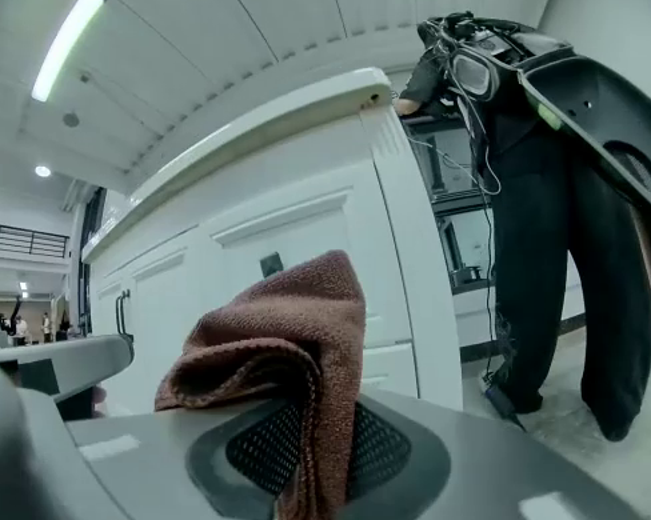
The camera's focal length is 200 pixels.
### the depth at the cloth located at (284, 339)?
0.073 metres

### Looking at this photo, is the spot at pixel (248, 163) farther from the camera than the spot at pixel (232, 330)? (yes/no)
Yes

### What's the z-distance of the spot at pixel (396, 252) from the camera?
0.229 metres

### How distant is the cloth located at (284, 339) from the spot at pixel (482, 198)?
1.753 metres

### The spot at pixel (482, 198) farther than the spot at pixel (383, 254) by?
1.032 metres

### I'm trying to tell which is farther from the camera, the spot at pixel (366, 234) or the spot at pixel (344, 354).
The spot at pixel (366, 234)

